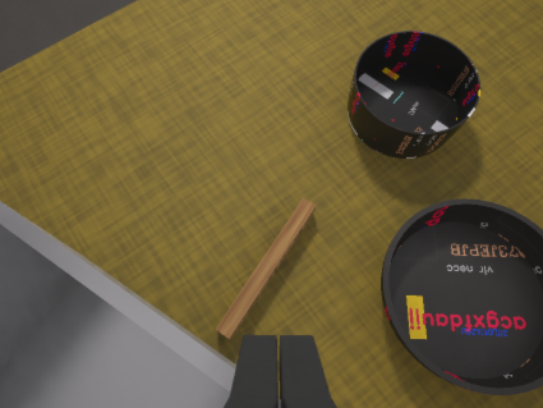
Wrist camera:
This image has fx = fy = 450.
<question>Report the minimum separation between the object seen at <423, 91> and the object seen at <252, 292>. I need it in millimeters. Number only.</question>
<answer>73</answer>
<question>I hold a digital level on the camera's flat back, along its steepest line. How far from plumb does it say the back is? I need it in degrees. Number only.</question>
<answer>69</answer>
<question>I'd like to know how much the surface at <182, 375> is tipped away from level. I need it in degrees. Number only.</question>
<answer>0</answer>
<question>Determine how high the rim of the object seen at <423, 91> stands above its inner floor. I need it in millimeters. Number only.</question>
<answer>35</answer>
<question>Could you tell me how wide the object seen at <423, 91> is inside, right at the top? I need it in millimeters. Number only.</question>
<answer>91</answer>
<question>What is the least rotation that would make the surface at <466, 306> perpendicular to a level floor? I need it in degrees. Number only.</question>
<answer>90</answer>
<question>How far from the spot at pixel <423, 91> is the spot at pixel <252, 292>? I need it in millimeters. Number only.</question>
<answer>221</answer>
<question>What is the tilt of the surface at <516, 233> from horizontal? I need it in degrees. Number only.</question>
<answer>77</answer>
